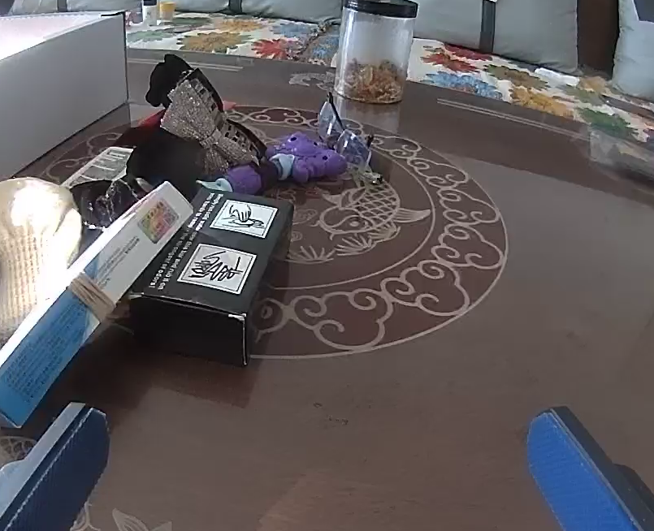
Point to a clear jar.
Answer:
[376,49]

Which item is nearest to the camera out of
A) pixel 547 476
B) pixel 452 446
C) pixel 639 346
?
pixel 547 476

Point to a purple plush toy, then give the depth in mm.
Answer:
(299, 162), 362 mm

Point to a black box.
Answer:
[214, 276]

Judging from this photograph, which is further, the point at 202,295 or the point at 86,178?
the point at 86,178

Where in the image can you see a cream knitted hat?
(31, 235)

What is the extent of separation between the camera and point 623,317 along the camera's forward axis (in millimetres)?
284

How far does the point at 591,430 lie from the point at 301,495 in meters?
0.144

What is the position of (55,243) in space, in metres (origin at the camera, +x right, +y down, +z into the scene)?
(-0.142, -0.012, 0.235)

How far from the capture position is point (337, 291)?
0.916ft

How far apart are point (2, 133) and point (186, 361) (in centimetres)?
25.7

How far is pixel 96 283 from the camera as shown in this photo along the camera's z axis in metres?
0.197

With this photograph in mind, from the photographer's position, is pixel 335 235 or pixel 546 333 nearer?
pixel 546 333

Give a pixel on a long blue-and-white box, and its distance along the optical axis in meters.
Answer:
(88, 304), 0.192 meters

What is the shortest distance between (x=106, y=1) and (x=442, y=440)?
158.6 cm

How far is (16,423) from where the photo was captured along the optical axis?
0.158 meters

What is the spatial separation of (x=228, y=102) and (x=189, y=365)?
0.353 m

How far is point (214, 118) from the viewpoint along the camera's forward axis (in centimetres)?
33.9

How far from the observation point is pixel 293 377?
228 millimetres

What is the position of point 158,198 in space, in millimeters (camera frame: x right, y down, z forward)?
(-84, -33, 238)

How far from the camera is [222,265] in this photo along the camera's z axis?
0.762ft

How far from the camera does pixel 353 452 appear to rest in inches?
7.82
